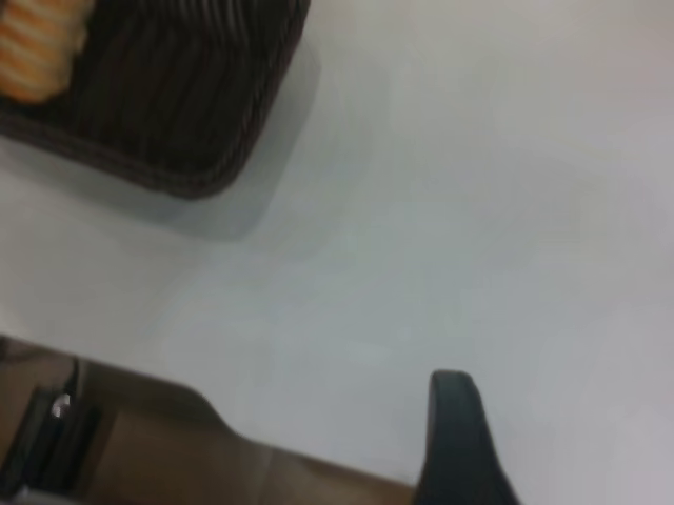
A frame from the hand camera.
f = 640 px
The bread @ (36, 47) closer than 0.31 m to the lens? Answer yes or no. no
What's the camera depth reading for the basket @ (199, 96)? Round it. 0.55 m
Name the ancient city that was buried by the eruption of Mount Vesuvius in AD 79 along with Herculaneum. The city was Pompeii.
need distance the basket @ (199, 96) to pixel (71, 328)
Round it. 0.22 m
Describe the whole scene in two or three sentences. A pale, mostly empty tabletop fills most of the view, with a dark woven basket holding a golden-brown, ridged item that looks like bread at the upper left. A dark gripper finger pokes in from the bottom edge. Below the table's edge, a brownish floor and some dark objects can be seen at the lower left.
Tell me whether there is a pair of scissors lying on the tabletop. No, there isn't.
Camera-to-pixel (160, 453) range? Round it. 1.39 m
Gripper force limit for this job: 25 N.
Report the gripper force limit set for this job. The gripper force limit is 25 N.
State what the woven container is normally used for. It is normally used for holding or serving things such as bread or fruit.
